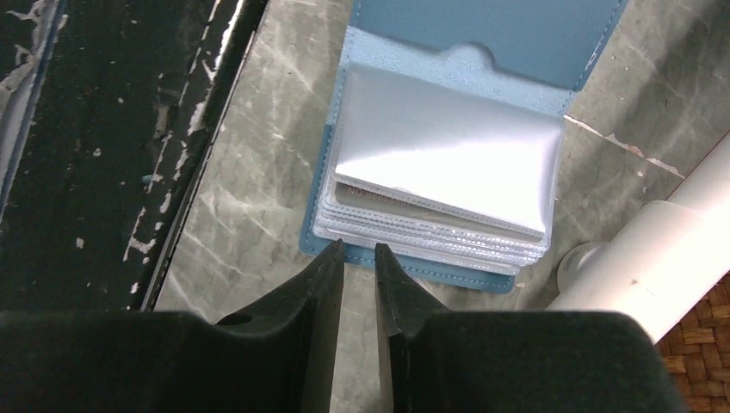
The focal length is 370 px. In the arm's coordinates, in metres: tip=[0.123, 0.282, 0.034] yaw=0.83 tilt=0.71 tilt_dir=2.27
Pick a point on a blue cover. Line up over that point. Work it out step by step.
Blue cover: pixel (508, 51)
Where the gripper would land: (355, 242)
Gap right in the image ~ 0.065 m
Gap up in the image ~ 0.080 m
Image right, in the arm's axes = (cos(yaw), sin(yaw)) = (cos(0.83), sin(0.83)) = (0.675, 0.738)
Image up, in the arm's axes = (-sin(yaw), cos(yaw)) = (-0.738, 0.675)
Move = gap right * image right + gap up * image up = 0.065 * (0.675, 0.738) + 0.080 * (-0.738, 0.675) = (-0.015, 0.102) m
Target = tip + move = (0.123, 0.282) + (-0.015, 0.102) = (0.108, 0.384) m
Length of the move = sqrt((-0.015)**2 + 0.102**2) = 0.103 m
Lined up to begin with (within 0.02 m)? 0.103 >= 0.02, so no
